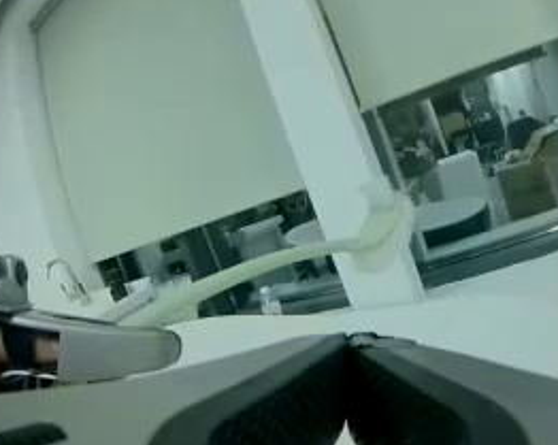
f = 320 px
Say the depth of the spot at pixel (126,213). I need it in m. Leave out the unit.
1.588
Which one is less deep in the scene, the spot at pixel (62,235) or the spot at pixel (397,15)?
spot at pixel (397,15)
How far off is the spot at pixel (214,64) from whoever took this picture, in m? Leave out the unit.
1.162
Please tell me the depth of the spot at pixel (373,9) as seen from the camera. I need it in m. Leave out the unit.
0.866
